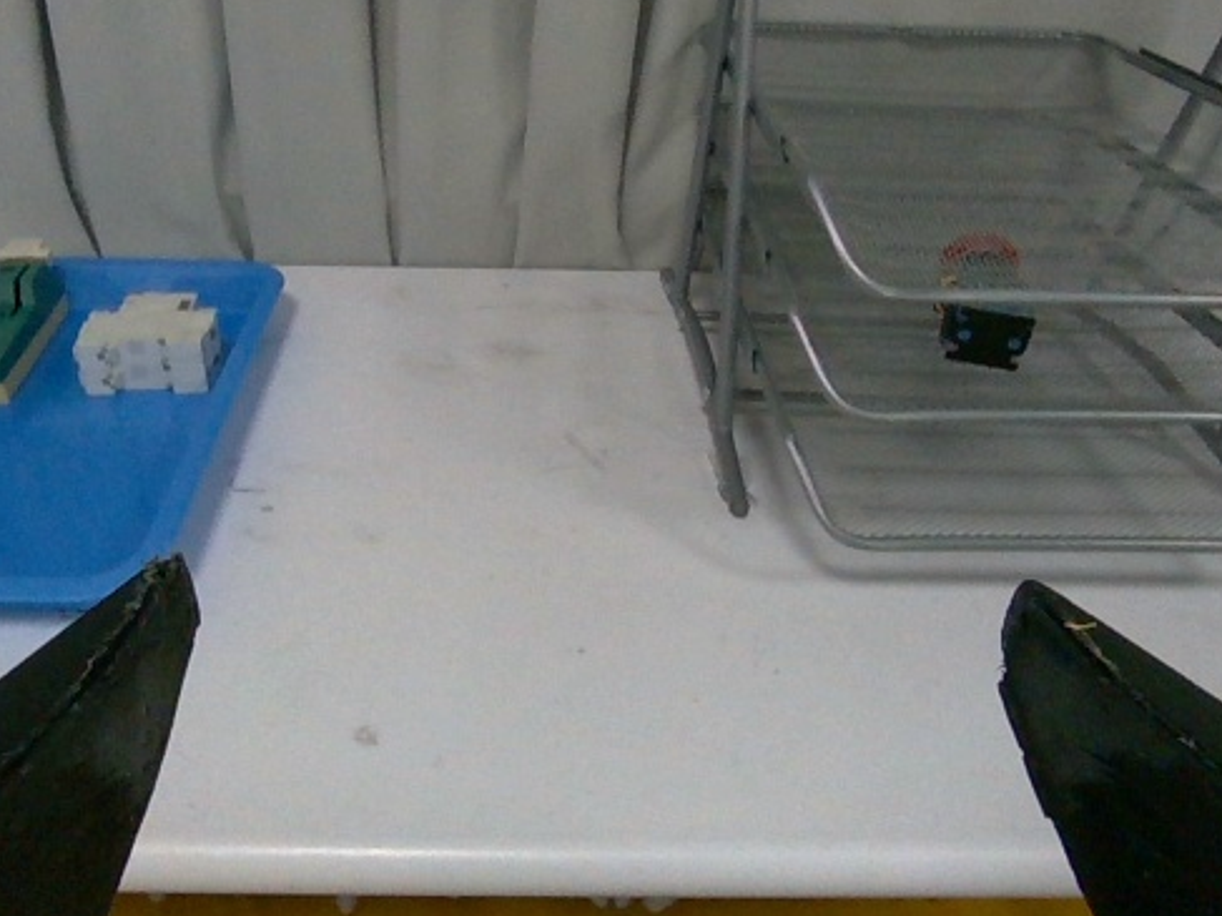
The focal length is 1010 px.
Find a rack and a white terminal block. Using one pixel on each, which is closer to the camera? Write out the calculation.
Rack: pixel (1012, 131), depth ~ 67.0 cm
White terminal block: pixel (159, 340), depth ~ 60.1 cm
Compare the depths: 60.1 < 67.0
Closer to the camera: white terminal block
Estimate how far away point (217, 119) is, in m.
0.699
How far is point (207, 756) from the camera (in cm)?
38.9
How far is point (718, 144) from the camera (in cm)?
67.2
